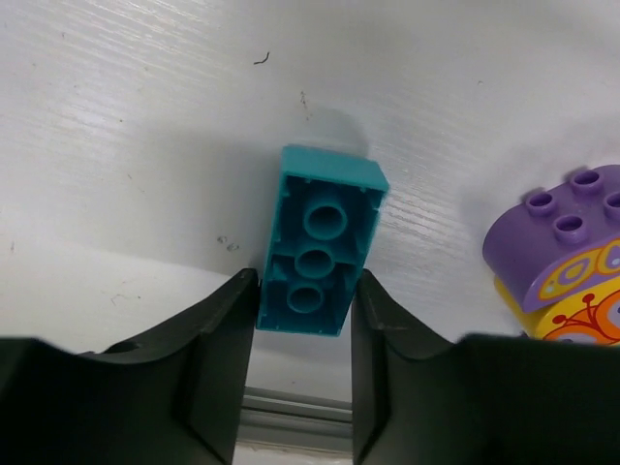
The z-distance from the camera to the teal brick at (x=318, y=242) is 12.1 centimetres.
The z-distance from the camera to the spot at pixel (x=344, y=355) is 18.2 centimetres.
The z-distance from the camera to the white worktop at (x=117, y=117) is 11.4 centimetres.
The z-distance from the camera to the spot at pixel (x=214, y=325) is 8.8 centimetres.
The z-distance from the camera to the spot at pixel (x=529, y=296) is 12.6 centimetres.
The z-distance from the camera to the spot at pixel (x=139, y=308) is 15.7 centimetres.
